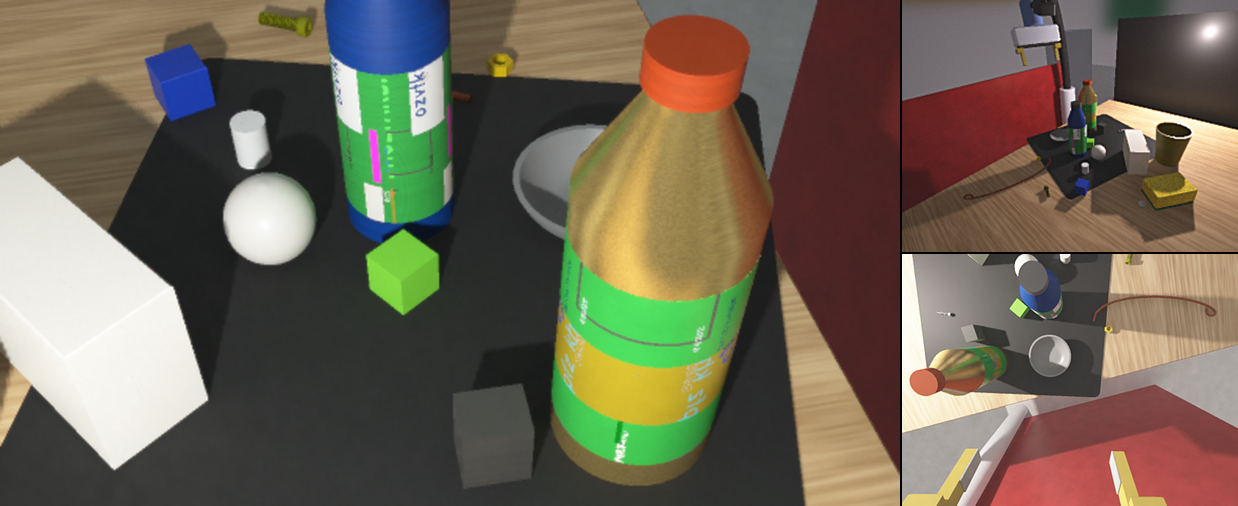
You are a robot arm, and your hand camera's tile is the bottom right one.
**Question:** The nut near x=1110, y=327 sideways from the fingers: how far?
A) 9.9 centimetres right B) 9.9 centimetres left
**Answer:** A)

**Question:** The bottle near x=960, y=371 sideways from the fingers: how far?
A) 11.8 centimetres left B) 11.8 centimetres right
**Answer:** A)

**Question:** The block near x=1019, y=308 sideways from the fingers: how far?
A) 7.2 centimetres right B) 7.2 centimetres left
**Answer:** B)

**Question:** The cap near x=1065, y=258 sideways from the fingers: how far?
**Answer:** 1.2 centimetres right.

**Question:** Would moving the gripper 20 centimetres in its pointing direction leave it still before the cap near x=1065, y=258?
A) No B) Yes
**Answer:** B)

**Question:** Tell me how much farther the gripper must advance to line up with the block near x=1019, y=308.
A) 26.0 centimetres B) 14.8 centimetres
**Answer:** A)

